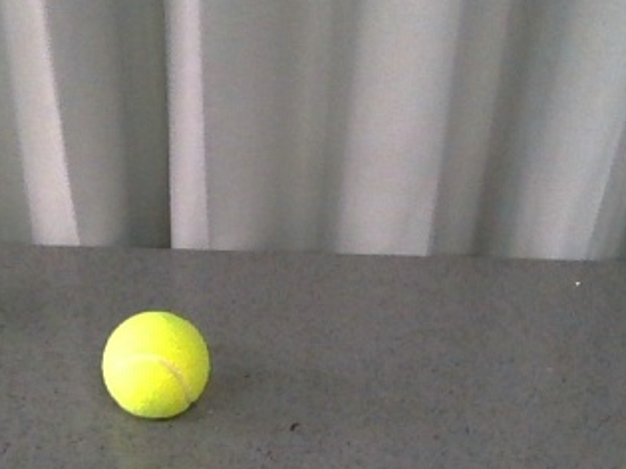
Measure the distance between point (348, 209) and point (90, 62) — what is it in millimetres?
261

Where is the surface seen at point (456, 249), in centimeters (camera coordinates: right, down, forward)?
(13.5, 1.5, 76.7)

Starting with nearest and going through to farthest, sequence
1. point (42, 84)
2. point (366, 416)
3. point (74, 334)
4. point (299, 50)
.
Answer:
1. point (366, 416)
2. point (74, 334)
3. point (42, 84)
4. point (299, 50)

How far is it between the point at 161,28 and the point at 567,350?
0.403m

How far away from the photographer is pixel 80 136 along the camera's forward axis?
2.129 ft

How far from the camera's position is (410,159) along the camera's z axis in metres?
0.691

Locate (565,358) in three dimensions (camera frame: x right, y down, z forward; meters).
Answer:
(0.185, 0.092, 0.597)

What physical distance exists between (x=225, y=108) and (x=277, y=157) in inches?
2.96

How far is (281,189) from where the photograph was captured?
0.722 m

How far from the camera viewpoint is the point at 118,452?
0.470 meters

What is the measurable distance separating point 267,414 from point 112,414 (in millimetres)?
101

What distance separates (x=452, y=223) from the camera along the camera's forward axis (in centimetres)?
75.2

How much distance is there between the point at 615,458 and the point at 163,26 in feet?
1.492

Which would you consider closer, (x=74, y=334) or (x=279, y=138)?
(x=74, y=334)

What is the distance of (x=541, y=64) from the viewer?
0.688 meters

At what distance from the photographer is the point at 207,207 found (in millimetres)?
686

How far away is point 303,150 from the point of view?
0.713 metres

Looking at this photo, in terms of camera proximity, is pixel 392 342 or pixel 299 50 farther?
pixel 299 50

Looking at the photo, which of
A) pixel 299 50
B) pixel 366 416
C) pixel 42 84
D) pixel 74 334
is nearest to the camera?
pixel 366 416

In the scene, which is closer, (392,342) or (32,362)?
(32,362)

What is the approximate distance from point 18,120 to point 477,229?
1.413 feet

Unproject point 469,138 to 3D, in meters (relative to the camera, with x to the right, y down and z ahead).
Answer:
(0.136, -0.084, 0.711)

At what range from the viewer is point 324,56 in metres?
0.670
